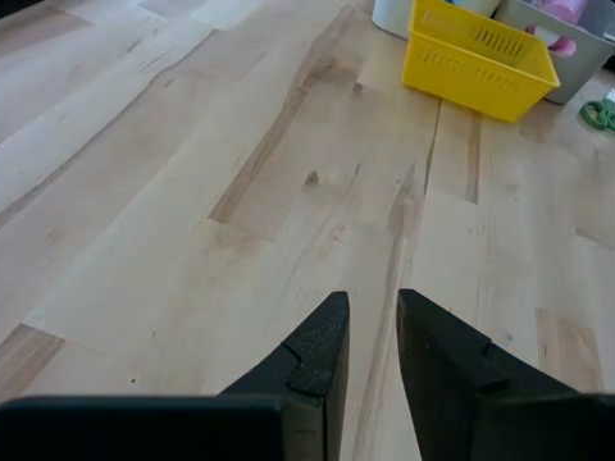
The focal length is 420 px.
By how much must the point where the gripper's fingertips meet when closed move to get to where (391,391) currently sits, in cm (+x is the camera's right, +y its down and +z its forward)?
(2.6, 6.2, 10.1)

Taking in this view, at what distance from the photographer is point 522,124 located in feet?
1.386

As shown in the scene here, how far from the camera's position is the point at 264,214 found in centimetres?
26.7

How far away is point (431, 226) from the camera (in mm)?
294

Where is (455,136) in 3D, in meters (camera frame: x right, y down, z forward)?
(0.138, -0.088, 0.378)

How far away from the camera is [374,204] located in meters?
0.295

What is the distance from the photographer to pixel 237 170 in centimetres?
28.6

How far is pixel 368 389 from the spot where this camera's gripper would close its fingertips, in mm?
117

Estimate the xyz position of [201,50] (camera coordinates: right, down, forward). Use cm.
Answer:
(-9.3, -15.9, 37.3)

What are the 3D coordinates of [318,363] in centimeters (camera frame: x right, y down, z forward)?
(0.2, 2.1, 6.7)

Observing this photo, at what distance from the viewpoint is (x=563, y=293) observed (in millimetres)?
278

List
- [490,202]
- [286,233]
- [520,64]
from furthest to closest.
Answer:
[520,64] → [490,202] → [286,233]

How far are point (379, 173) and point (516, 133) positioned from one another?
18.9 cm

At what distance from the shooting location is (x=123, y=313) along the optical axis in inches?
8.18

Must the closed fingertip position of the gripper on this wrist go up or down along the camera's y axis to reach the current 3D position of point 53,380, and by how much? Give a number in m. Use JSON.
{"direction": "down", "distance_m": 0.044}

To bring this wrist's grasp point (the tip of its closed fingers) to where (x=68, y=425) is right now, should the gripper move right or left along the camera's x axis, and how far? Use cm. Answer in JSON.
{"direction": "left", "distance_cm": 3.8}

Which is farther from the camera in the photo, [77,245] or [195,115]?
[195,115]

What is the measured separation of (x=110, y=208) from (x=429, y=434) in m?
0.222

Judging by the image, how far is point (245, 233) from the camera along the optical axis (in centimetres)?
25.4

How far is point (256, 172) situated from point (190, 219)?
61 millimetres

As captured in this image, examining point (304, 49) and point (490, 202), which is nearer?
point (490, 202)

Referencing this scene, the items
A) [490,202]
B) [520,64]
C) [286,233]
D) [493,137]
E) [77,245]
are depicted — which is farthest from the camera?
[520,64]

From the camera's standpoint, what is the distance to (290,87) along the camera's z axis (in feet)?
1.199

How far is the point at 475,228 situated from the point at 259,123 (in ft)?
0.601

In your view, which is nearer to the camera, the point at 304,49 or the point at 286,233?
the point at 286,233

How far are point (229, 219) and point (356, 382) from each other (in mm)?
122

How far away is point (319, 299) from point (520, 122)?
32.8 cm
